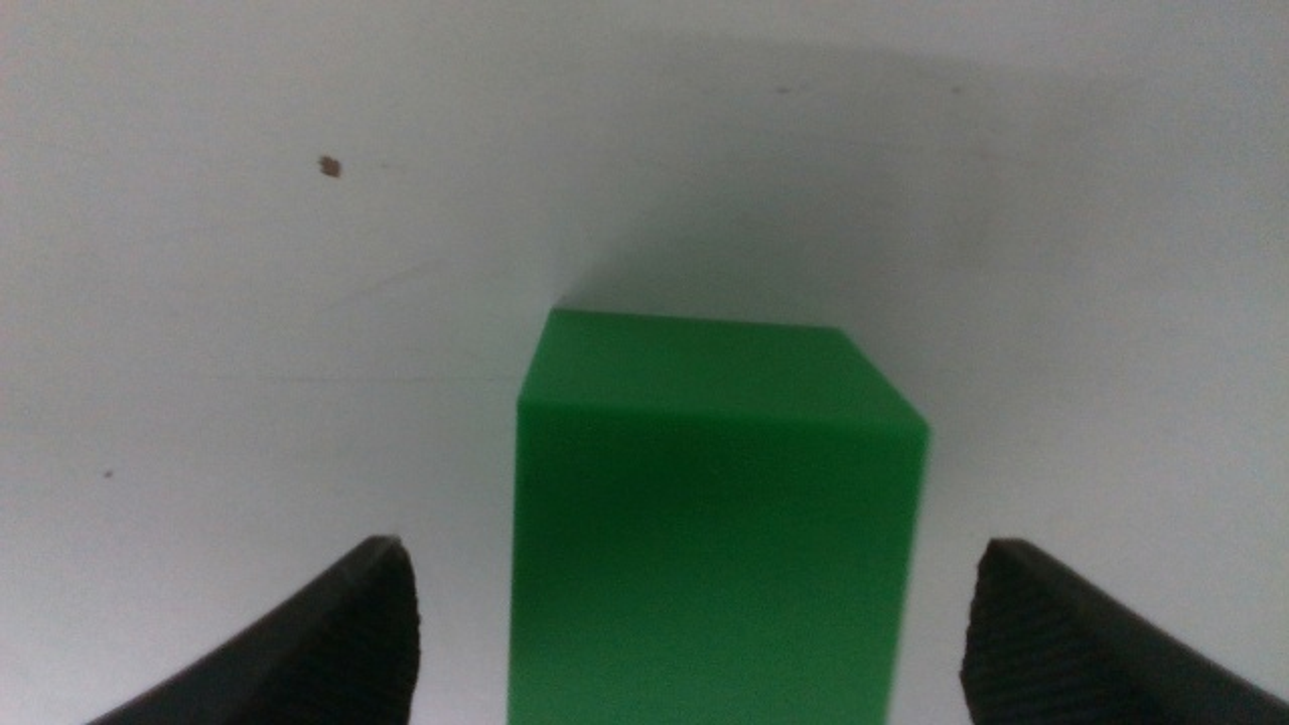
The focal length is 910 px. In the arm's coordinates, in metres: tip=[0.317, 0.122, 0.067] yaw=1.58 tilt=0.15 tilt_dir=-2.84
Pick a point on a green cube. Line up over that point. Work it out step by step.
Green cube: pixel (715, 514)
Spot straight below the gripper: (695, 594)
Offset right in the image ≈ 0.002 m
Offset up in the image ≈ 0.011 m
Image right, in the arm's axes = (cos(yaw), sin(yaw)) = (cos(1.58), sin(1.58)) = (-0.009, 1.000)
Image up, in the arm's axes = (-sin(yaw), cos(yaw)) = (-1.000, -0.009)
Move = offset right × image right + offset up × image up = 0.002 × (-0.009, 1.000) + 0.011 × (-1.000, -0.009) = (-0.011, 0.002) m
New position = tip + move = (0.317, 0.122) + (-0.011, 0.002) = (0.306, 0.124) m
Distance to move = √((-0.011)² + 0.002²) = 0.011 m
Lined up to begin with (within 0.02 m)? 0.011 < 0.02, so yes
